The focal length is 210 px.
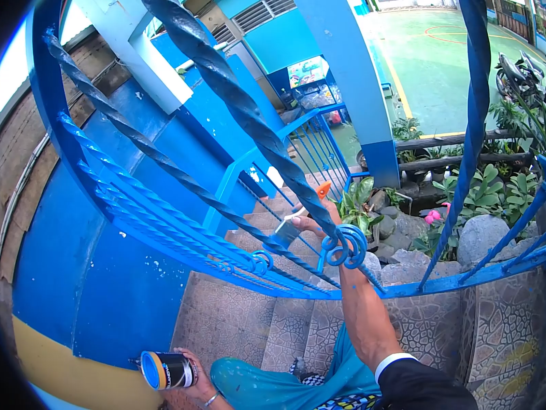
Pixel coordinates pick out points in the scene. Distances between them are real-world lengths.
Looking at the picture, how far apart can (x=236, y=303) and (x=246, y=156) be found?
1244mm

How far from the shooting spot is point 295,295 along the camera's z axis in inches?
36.82

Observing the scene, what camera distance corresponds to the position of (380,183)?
2.155 meters

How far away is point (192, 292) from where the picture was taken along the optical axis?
6.281ft

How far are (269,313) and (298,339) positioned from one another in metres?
0.394

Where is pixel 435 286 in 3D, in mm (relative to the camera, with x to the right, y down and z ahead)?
(425, 226, 404)

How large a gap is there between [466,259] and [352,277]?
1.691ft

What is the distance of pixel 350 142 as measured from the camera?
3133mm

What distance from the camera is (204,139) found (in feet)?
7.687

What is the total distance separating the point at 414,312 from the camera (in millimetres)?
515

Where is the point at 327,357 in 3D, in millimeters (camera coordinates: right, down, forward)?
(216, 675, 719)

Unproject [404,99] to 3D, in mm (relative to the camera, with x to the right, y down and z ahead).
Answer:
(2636, -2165, 3245)

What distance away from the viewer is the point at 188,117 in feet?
6.846

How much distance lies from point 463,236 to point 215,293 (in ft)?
6.094

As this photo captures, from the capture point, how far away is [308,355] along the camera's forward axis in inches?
30.21

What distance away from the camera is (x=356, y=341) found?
0.336 m
